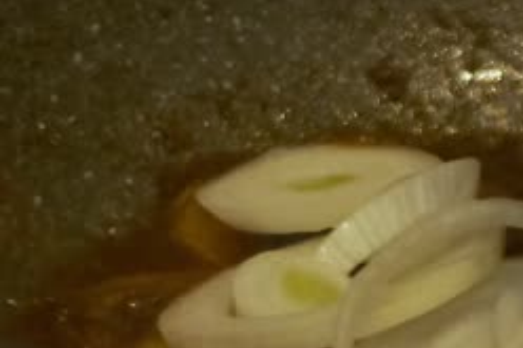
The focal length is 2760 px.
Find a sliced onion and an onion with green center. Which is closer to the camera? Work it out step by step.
Sliced onion: at (315, 325), depth ~ 51.0 cm
Onion with green center: at (306, 186), depth ~ 56.6 cm
Comparison: 51.0 < 56.6
Closer: sliced onion
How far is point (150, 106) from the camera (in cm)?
58.1
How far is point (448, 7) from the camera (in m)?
0.608
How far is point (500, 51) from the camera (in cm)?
60.5
